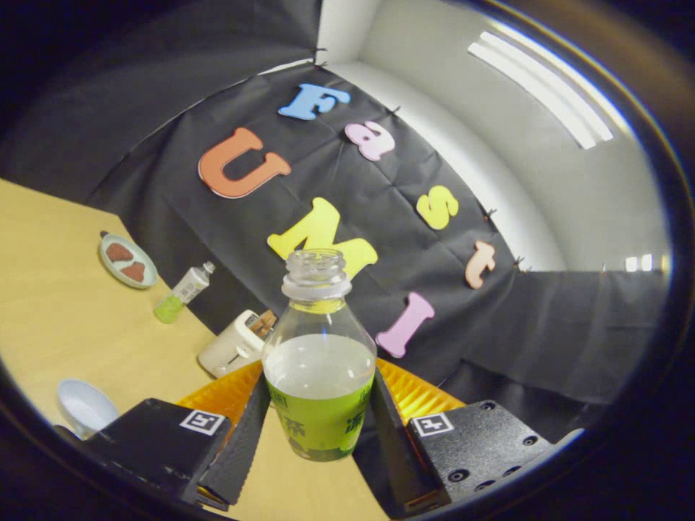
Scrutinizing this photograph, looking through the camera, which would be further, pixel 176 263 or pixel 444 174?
pixel 444 174

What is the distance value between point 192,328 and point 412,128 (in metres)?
1.454

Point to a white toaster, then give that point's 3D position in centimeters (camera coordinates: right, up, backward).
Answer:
[234, 344], at (-24.4, -21.2, -44.0)

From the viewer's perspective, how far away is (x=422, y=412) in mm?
74

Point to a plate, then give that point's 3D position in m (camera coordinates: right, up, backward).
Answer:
[127, 261], at (-0.621, 0.002, -0.439)

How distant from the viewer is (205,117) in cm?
65.9

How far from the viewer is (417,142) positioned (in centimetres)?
105.7

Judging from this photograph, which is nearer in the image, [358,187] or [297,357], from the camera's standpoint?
[297,357]

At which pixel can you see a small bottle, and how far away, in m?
(184, 293), 0.454 m

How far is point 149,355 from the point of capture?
0.302 meters

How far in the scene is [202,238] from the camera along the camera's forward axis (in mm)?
678

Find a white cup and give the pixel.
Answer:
(85, 407)

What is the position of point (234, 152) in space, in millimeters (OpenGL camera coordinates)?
(-423, 486, -728)

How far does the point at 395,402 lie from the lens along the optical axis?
0.277ft

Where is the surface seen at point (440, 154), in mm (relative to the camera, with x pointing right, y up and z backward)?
(536, 677, -1101)

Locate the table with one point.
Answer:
(50, 318)

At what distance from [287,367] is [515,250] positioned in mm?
1647

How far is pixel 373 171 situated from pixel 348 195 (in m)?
0.191

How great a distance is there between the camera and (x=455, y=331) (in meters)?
0.986

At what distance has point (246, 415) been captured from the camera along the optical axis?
0.069 meters

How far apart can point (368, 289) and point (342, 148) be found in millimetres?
684

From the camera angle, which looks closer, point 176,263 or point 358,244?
point 176,263
